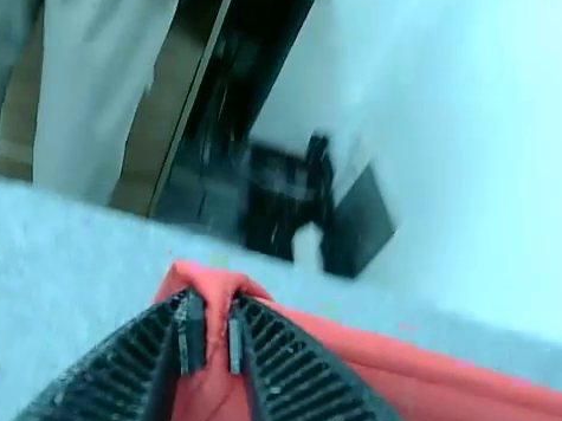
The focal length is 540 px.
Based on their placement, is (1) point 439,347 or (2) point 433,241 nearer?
(1) point 439,347

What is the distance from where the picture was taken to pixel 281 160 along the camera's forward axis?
1788mm

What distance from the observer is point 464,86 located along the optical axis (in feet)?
3.544

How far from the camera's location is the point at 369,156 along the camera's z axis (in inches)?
53.84

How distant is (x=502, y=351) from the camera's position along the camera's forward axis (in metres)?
0.689

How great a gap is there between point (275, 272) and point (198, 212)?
0.966 meters

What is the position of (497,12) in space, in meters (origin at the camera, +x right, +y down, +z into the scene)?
(0.391, -0.360, 1.022)

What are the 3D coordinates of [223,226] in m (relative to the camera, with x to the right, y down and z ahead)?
(-0.172, 0.047, 1.587)

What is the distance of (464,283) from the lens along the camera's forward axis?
1.021 m

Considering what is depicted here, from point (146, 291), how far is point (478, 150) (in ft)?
2.357

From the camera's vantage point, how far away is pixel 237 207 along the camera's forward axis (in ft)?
5.462

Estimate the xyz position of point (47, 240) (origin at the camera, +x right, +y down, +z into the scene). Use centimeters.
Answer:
(-25.0, 3.2, 56.0)

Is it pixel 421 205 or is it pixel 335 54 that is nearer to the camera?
pixel 421 205

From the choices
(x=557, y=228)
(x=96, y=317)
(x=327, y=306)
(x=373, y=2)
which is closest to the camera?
(x=96, y=317)

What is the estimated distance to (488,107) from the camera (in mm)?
1019

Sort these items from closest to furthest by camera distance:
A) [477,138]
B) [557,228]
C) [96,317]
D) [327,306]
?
[96,317] < [327,306] < [557,228] < [477,138]

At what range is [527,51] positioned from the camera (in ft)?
3.114

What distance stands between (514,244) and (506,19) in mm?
400

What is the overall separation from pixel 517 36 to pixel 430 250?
422 millimetres

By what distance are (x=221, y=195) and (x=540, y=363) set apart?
1129mm

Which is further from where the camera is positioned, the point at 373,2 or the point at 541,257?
the point at 373,2

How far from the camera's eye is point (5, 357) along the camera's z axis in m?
0.448

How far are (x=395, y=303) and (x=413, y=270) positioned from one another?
0.496 m
